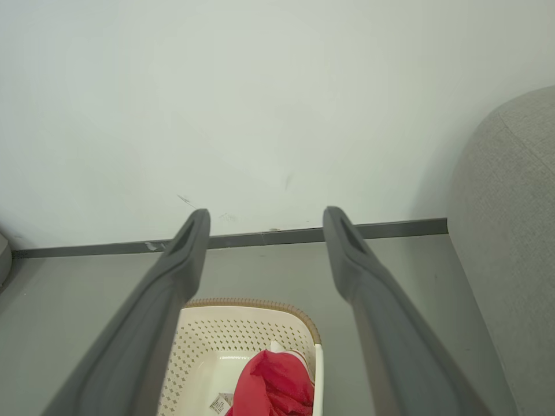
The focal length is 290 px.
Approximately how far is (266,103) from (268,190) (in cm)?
19.2

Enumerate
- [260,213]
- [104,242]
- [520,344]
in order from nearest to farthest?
1. [520,344]
2. [260,213]
3. [104,242]

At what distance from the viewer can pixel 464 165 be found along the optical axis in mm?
427

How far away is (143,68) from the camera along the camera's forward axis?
467mm

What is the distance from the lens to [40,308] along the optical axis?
0.76m

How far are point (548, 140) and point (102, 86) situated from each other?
644mm

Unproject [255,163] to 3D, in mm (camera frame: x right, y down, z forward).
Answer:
(-44, -90, 569)

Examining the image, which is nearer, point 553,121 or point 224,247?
point 553,121

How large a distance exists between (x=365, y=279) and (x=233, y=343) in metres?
0.51

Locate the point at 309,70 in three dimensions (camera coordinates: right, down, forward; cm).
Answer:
(4.8, -21.0, 43.9)

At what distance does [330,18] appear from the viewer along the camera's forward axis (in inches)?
15.33

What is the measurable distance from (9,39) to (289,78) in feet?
1.68

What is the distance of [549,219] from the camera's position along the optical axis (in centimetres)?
26.3

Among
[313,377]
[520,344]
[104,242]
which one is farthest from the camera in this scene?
[104,242]

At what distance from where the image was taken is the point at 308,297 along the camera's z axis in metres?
0.60

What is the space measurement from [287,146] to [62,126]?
48.5 cm

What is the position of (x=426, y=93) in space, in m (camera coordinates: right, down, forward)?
(0.221, -0.170, 0.439)

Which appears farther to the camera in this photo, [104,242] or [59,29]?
[104,242]

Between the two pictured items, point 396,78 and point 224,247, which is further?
point 224,247

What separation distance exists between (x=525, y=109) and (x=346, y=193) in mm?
300

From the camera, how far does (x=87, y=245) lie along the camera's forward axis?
865 millimetres

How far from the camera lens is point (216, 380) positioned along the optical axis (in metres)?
0.51

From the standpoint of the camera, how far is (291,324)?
17.18 inches
